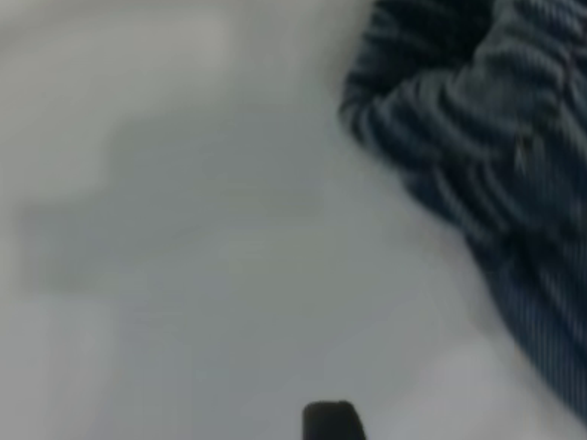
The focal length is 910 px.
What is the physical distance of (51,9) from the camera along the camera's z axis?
0.259 metres

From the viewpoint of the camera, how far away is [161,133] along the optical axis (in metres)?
0.265

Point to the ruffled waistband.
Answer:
(526, 85)

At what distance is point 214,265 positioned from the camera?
26.9 centimetres

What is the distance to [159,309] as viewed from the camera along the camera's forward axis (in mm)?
269

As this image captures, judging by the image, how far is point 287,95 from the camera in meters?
0.268

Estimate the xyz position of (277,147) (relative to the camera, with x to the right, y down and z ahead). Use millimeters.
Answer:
(-5, -21, 268)

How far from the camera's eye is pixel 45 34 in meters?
0.260

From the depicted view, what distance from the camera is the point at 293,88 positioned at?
0.878 feet

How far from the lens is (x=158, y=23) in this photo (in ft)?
0.861

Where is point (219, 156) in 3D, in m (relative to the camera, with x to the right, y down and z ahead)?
(-0.022, -0.019, 0.267)
